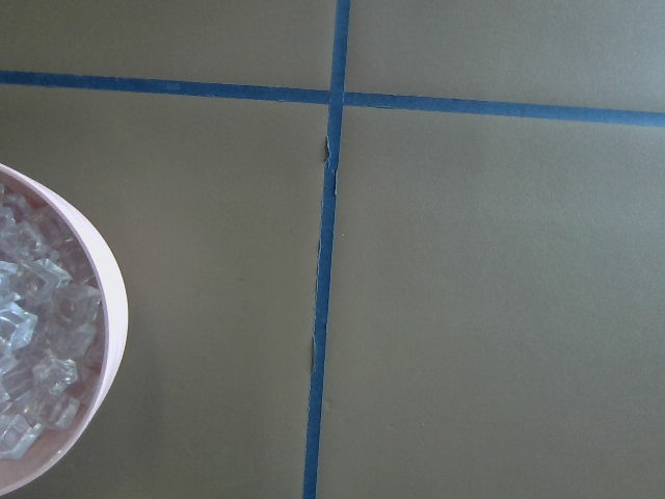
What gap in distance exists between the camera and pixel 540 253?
0.362m

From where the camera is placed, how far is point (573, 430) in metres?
0.368

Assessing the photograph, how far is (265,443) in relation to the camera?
368 mm

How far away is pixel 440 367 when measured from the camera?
0.366 metres

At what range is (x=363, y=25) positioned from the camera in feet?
1.160

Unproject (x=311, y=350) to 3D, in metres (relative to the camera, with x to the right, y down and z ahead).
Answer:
(-0.017, 0.078, 0.365)

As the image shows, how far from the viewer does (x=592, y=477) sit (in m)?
0.370

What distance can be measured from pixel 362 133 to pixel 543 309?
19.1cm

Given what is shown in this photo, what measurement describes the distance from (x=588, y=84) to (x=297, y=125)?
0.715ft

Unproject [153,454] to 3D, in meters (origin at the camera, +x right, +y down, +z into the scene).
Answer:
(-0.139, 0.159, 0.369)

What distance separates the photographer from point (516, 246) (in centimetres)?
36.2

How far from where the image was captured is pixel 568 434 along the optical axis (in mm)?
368

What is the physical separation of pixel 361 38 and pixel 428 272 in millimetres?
181

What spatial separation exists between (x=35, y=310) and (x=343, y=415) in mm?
224

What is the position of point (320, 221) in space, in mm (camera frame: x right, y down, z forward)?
(-10, -20, 361)

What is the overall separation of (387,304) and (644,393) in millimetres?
210

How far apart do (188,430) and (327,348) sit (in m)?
0.124

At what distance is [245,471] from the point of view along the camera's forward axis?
0.369 m
